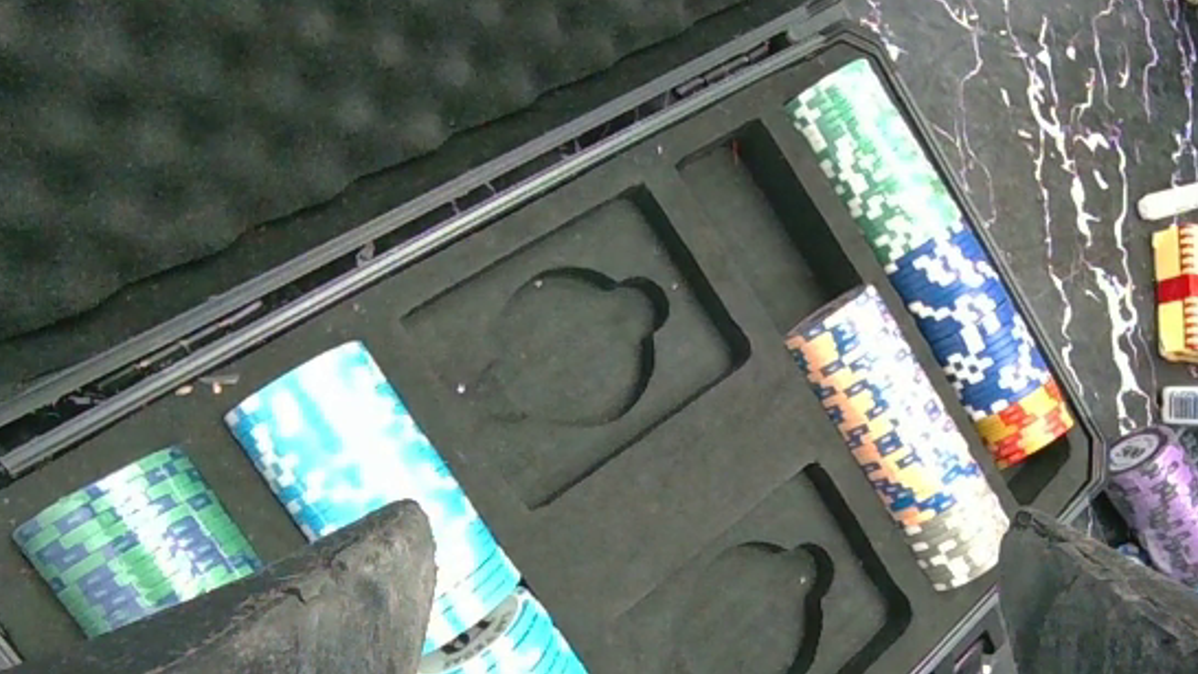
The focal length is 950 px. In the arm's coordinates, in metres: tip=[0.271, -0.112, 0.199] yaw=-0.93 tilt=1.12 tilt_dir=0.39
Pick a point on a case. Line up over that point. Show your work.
Case: at (573, 268)
Where the gripper would land: (504, 549)
Error right in the picture ≈ 0.023 m
Error up in the picture ≈ 0.089 m
Picture right, in the arm's axes = (cos(yaw), sin(yaw)) = (cos(-0.93), sin(-0.93)) = (0.598, -0.802)
Picture up, in the arm's axes = (-sin(yaw), cos(yaw)) = (0.802, 0.598)
Move = error right × picture right + error up × picture up = 0.023 × (0.598, -0.802) + 0.089 × (0.802, 0.598) = (0.085, 0.035) m
Target = tip + move = (0.271, -0.112) + (0.085, 0.035) = (0.356, -0.077) m
Distance to move = √(0.085² + 0.035²) = 0.092 m
Lined up before the move (within 0.02 m)? 0.092 ≥ 0.02, so no
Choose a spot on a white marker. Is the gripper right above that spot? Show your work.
White marker: at (1161, 205)
Where the gripper would land: (504, 549)
Error right in the picture ≈ 0.347 m
Error up in the picture ≈ 0.186 m
Picture right, in the arm's axes = (cos(yaw), sin(yaw)) = (cos(-0.93), sin(-0.93)) = (0.598, -0.802)
Picture up, in the arm's axes = (-sin(yaw), cos(yaw)) = (0.802, 0.598)
Move = error right × picture right + error up × picture up = 0.347 × (0.598, -0.802) + 0.186 × (0.802, 0.598) = (0.357, -0.167) m
Target = tip + move = (0.271, -0.112) + (0.357, -0.167) = (0.628, -0.279) m
Distance to move = √(0.357² + (-0.167)²) = 0.394 m
Lined up (within 0.02 m)? 0.394 ≥ 0.02, so no
